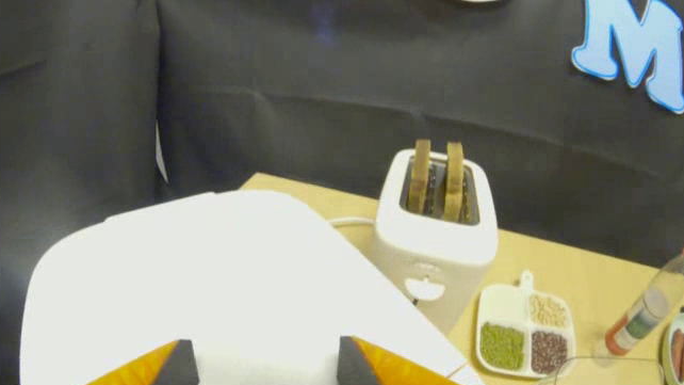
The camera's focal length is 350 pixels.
Query: How far back from the lens is the spot at pixel (461, 346)? Reply in plain English.
Result: That's 405 mm.
Query: How far back from the lens is the toaster at (436, 223)? Reply in plain English.
Result: That's 358 mm.
Query: How far back from the lens is the spot at pixel (162, 85)? Reply in plain English.
Result: That's 734 mm.
Query: How far back from the lens is the spot at pixel (76, 167)? Reply in plain English.
Result: That's 562 mm.
Query: How far back from the lens is the spot at pixel (527, 231)? Reply in plain English.
Result: That's 706 mm.
Query: How far back from the lens is the spot at pixel (416, 181)? Reply in plain English.
Result: That's 396 mm.
Query: Guess how far the spot at pixel (487, 13) is from the lens. Reply in plain English.
Result: 525 mm.
Query: What's the distance between the toaster at (436, 223) and the spot at pixel (461, 346)? Reply in plain English.
Result: They're about 213 mm apart.
